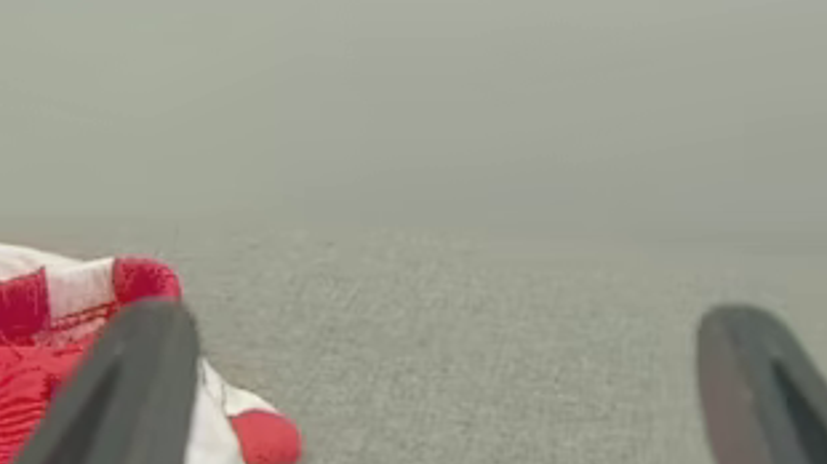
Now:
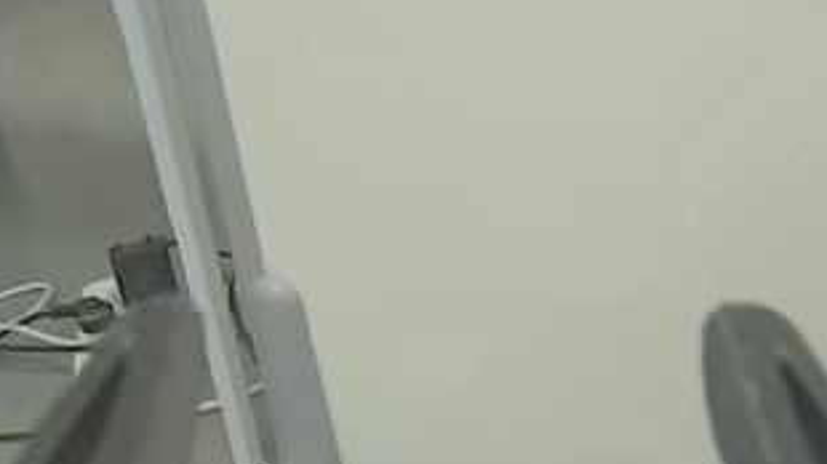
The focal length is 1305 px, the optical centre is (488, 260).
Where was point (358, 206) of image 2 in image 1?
out of view
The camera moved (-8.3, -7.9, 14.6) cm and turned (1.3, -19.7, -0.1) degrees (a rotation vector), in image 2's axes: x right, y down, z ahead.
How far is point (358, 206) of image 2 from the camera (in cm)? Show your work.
Match in image 1: out of view, so can't triangulate
Depth ≈ 78.9 cm
